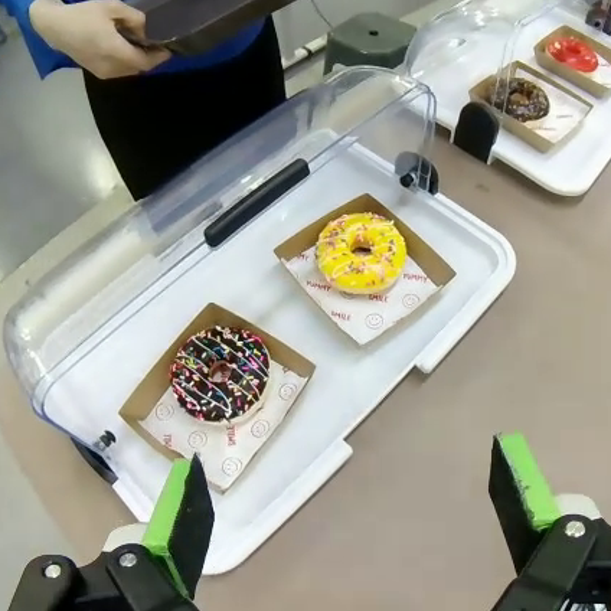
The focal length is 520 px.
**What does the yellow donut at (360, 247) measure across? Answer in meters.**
0.090 m.

